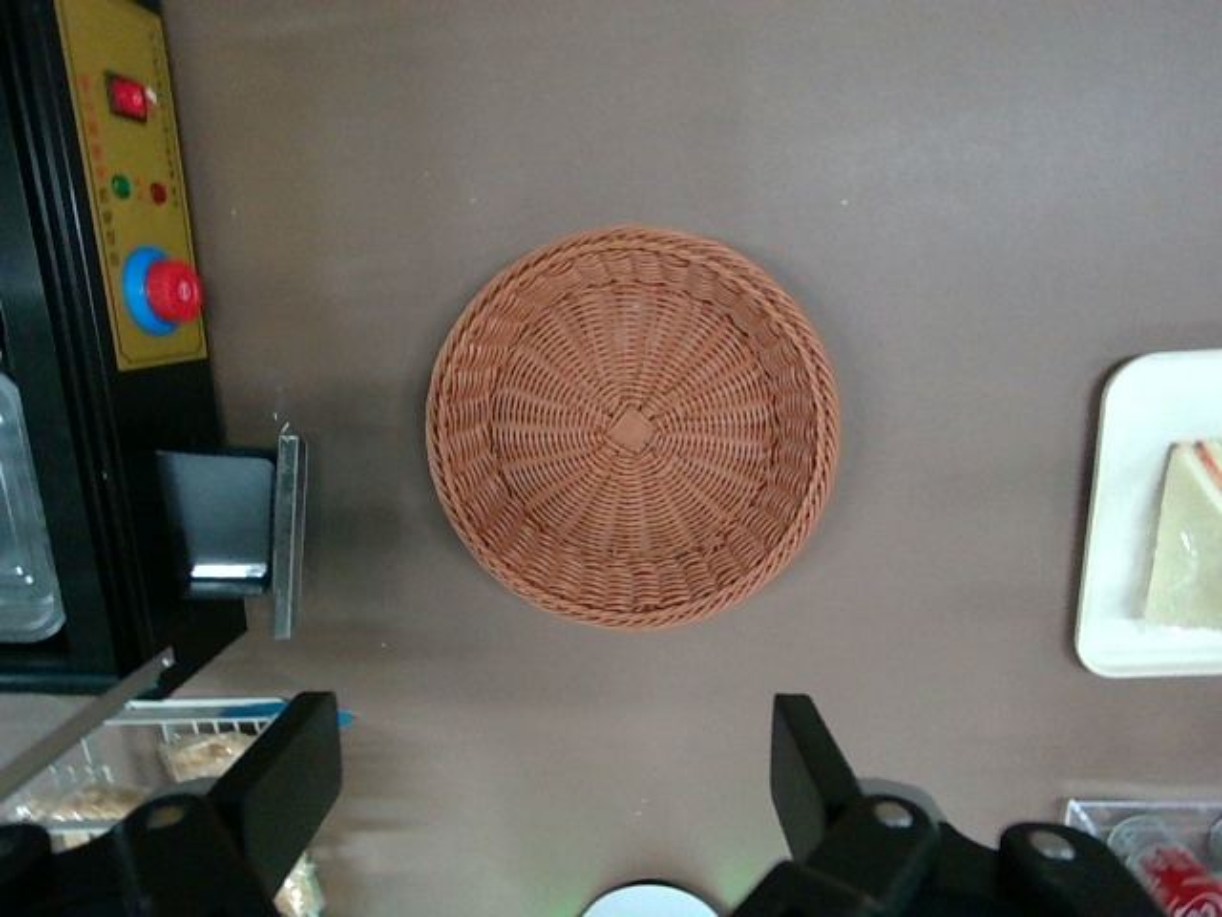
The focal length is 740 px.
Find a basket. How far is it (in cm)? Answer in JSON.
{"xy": [634, 409], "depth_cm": 55.9}
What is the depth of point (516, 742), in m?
0.668
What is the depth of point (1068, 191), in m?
0.514
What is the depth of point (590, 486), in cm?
57.8
